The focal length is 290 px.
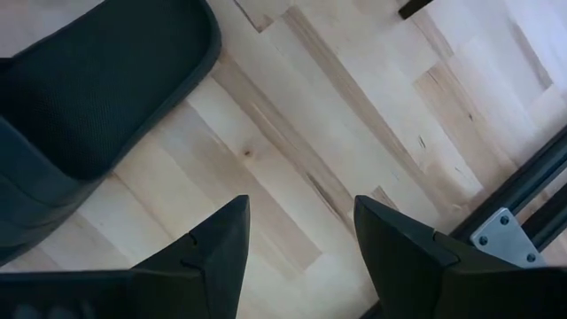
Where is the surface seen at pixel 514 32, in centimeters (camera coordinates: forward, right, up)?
(29.6, 24.1, 13.3)

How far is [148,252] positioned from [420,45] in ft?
1.058

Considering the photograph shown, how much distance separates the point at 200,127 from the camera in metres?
0.254

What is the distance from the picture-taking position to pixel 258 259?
0.273 metres

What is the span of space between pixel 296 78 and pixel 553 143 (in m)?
0.292

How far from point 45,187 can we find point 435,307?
0.219 m

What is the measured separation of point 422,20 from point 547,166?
0.669ft

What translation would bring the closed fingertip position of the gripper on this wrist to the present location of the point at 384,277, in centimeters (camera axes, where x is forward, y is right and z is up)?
(-2.5, 1.9, -1.6)

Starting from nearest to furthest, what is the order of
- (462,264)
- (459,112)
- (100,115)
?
(462,264)
(100,115)
(459,112)

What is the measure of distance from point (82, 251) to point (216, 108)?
0.559 ft

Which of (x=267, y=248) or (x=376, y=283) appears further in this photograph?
(x=267, y=248)

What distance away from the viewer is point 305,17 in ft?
0.855

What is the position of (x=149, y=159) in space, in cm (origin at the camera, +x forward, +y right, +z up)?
(25.0, -11.6, 0.1)

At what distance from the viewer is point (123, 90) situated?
214 mm

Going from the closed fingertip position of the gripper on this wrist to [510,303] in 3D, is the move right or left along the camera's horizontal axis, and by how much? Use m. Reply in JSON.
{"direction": "right", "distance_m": 0.025}

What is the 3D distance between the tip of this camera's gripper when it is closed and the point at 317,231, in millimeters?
180

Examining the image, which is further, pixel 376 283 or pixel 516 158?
pixel 516 158

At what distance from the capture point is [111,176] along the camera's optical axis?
246mm

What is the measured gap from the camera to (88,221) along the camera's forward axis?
0.246 meters

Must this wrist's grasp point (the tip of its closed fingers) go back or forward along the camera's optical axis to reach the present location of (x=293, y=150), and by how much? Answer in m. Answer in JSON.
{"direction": "forward", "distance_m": 0.161}

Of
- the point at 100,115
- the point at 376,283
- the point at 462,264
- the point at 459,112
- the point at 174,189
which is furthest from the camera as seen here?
the point at 459,112

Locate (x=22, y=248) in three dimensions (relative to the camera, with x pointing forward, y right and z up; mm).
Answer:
(221, -202, -69)

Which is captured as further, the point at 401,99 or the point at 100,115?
the point at 401,99

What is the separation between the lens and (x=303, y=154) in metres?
0.272

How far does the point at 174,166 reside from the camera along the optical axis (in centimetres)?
25.4

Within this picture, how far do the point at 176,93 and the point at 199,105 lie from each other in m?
0.034

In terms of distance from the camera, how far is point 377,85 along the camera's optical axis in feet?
0.911
